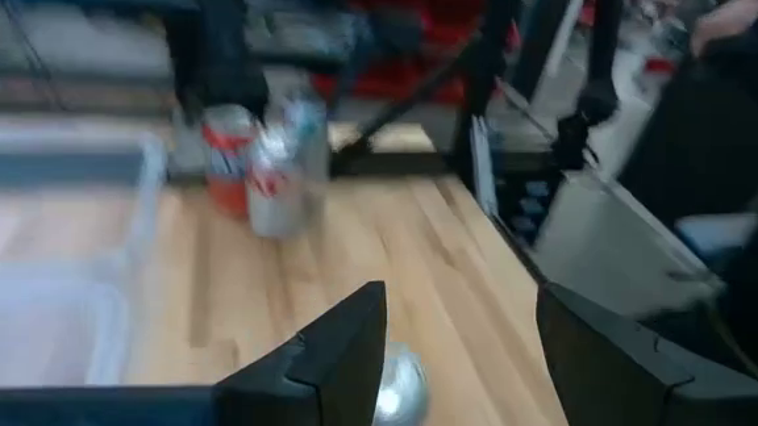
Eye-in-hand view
approach-axis distance from the gripper tips to the silver can @ (402, 405): 110 mm
gripper-frame in-plane TCP move to the silver can @ (402, 405): left: 24 mm, down: 138 mm
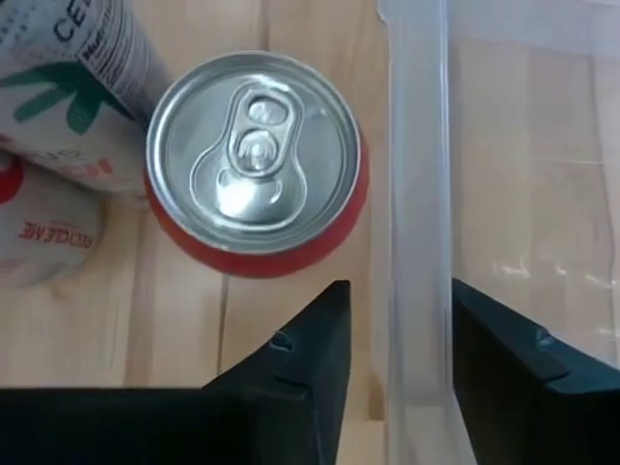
approach-axis distance from the gripper tips to the silver can @ (26, 215): 43 mm
gripper-frame in-plane TCP move to the silver can @ (26, 215): left: 129 mm, up: 10 mm
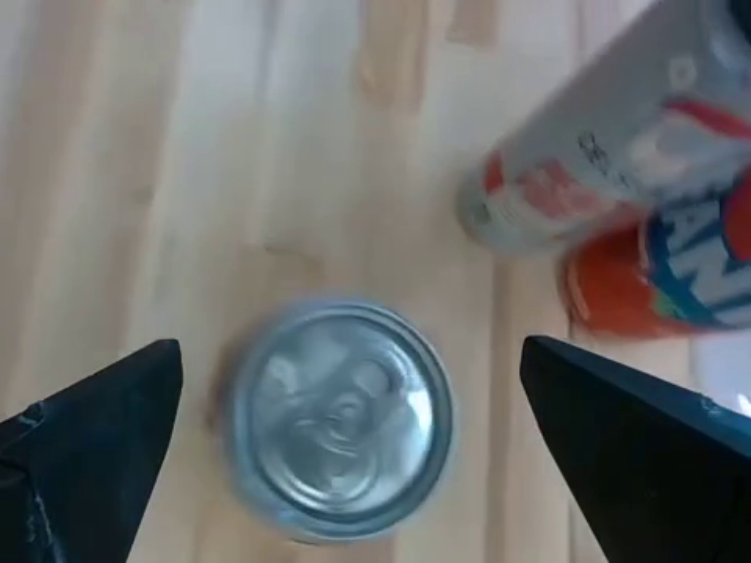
approach-axis distance from the gripper tips to the orange can: 79 mm
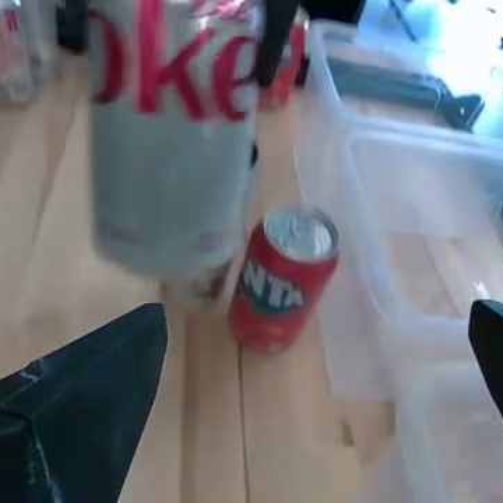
approach-axis distance from the gripper tips to the can @ (291, 260): 178 mm
